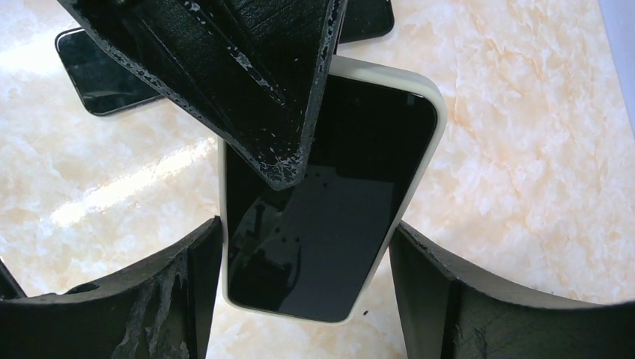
Q: Which is nearer to the camera, would you say: the spot at pixel (57,109) or the spot at pixel (570,52)?
A: The spot at pixel (57,109) is nearer.
Q: distance camera the spot at pixel (292,324)
A: It's 339 mm away.
Q: What's the camera's distance to the spot at pixel (263,310)?
A: Close to 175 mm.
Q: Work out which of the spot at pixel (231,282) and the spot at pixel (615,173) is closer to the camera.
A: Going with the spot at pixel (231,282).
